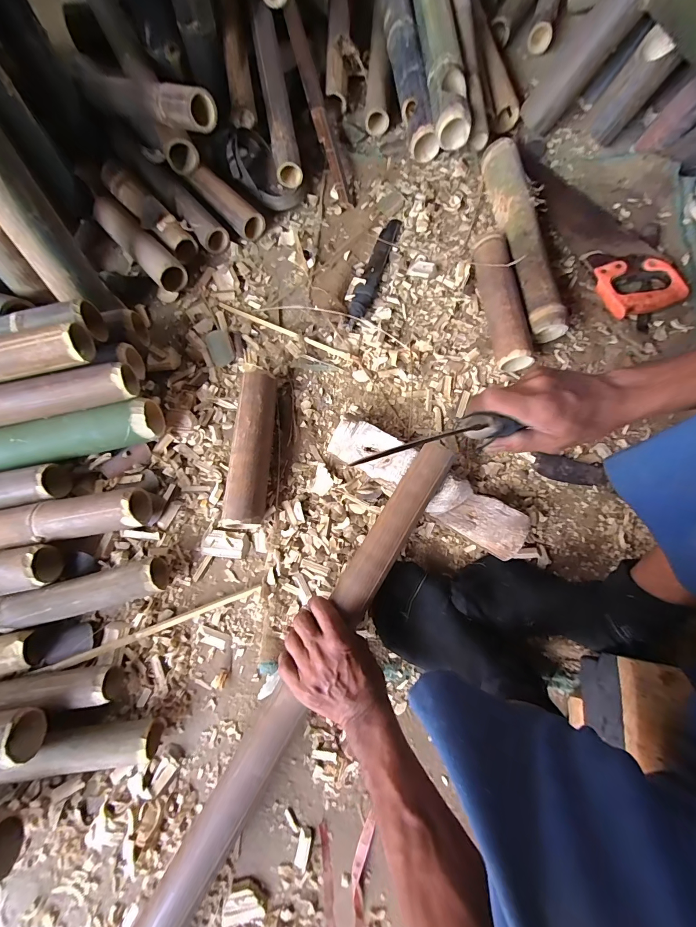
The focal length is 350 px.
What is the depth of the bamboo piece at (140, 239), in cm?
65.3
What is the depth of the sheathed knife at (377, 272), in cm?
65.7
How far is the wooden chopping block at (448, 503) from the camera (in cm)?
52.2
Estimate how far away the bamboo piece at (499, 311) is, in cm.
61.0
